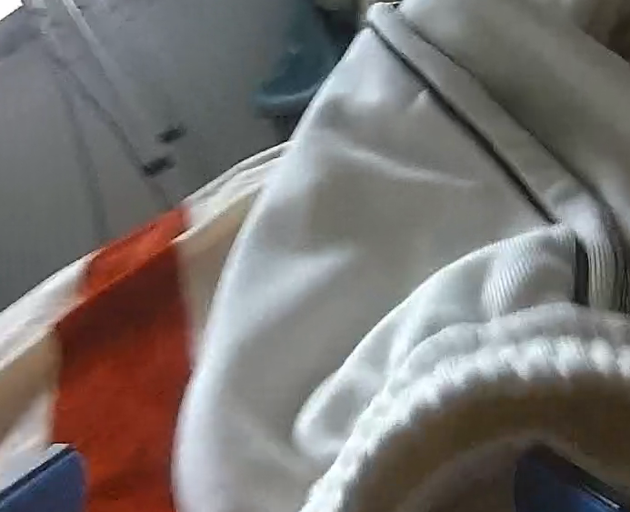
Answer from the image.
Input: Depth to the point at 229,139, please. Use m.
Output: 1.621
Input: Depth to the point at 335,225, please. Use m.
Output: 0.303
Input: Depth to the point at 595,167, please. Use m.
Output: 0.252
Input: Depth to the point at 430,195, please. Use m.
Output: 0.290
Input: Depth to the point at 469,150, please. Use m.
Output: 0.291
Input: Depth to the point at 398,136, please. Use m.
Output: 0.316
